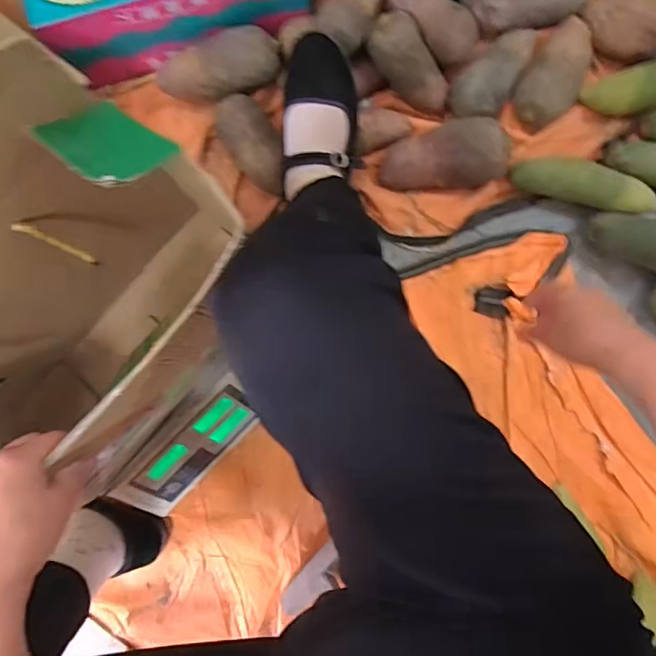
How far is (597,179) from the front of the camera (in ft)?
2.098

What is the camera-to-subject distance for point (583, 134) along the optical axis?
0.694m

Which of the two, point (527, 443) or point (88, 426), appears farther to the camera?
point (527, 443)

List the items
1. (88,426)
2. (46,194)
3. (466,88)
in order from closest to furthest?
(88,426), (46,194), (466,88)

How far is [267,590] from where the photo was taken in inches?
26.99

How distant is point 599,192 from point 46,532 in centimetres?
69.7

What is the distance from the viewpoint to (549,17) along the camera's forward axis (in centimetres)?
67.9

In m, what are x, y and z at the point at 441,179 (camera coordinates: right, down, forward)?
(0.149, -0.195, 0.661)

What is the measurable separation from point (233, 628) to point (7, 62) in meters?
0.693

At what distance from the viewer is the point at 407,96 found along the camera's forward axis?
67.7 cm

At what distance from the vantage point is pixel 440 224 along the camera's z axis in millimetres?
694

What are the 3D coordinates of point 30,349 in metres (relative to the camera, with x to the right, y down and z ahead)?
(-0.319, 0.023, 0.536)

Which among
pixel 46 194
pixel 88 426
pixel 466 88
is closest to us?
pixel 88 426

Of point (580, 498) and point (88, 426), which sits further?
point (580, 498)

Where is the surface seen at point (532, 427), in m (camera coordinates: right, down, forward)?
(0.278, 0.136, 0.686)

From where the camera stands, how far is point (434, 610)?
1.098 ft

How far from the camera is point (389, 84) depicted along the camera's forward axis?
26.84 inches

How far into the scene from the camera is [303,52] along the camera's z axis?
57.7cm

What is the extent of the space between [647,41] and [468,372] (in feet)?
1.602

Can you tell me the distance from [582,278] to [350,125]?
388mm

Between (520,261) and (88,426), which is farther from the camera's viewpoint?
(520,261)

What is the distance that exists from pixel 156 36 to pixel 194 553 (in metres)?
0.688
